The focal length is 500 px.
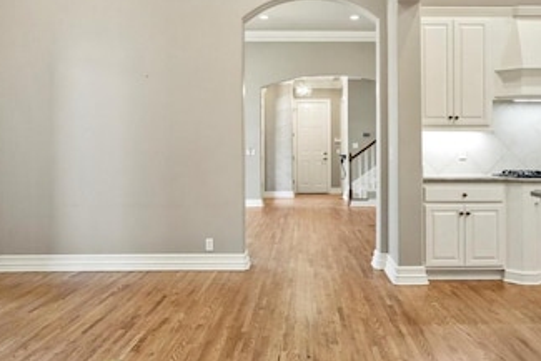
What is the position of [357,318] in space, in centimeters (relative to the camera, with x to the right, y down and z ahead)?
(65, 101, 380)

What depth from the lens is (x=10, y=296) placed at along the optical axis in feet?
15.0

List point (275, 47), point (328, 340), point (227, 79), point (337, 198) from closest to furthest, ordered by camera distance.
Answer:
point (328, 340)
point (227, 79)
point (275, 47)
point (337, 198)

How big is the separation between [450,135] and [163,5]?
128 inches

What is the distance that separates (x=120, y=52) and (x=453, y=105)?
3399mm

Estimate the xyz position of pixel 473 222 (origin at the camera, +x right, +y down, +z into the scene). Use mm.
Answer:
(1915, 382, 4658)

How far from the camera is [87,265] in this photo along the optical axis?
5.38 metres

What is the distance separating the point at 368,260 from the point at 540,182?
1976 millimetres

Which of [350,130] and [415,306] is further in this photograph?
[350,130]

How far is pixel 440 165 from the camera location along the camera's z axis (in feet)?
16.8

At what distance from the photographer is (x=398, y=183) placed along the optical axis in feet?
15.2

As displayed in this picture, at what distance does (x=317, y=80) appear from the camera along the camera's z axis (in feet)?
42.7

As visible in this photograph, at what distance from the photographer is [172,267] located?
5316 mm

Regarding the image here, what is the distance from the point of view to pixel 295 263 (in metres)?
5.55

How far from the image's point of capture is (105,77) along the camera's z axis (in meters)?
5.25

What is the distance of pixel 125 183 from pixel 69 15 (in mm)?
1819

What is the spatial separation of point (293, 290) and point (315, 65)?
632 cm

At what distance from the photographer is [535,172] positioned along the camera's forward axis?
492 cm

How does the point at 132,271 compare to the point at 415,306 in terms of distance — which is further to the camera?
the point at 132,271

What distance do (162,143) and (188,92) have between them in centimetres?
60

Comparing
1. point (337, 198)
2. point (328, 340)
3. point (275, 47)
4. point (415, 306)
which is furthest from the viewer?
point (337, 198)

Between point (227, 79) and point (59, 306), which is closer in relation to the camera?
point (59, 306)

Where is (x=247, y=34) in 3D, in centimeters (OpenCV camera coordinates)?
(-44, -289, 974)
